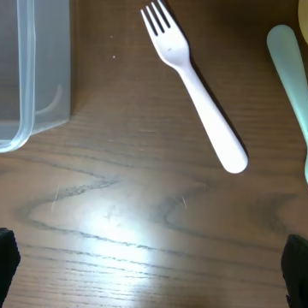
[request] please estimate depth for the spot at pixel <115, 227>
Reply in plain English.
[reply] In this image, the depth of the spot at pixel <115, 227> is roughly 271 mm.
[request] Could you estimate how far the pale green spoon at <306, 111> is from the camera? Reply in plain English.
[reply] Judging by eye, the pale green spoon at <306, 111> is 237 mm from the camera.
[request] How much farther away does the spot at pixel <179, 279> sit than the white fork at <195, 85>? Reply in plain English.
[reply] Along the optical axis, the spot at pixel <179, 279> lies beyond the white fork at <195, 85> by 37 mm.
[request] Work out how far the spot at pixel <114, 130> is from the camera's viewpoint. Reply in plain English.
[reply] The spot at pixel <114, 130> lies at roughly 255 mm from the camera.
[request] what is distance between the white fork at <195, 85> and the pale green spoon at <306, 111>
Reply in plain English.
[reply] From the white fork at <195, 85> to the pale green spoon at <306, 111> it is 96 mm.
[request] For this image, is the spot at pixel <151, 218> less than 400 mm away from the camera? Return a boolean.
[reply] True
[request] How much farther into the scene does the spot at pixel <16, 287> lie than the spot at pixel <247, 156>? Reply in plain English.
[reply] Taking the spot at pixel <247, 156> as the reference, the spot at pixel <16, 287> is farther away by 42 mm.
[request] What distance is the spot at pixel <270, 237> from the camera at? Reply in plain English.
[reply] The spot at pixel <270, 237> appears at a camera distance of 262 mm.
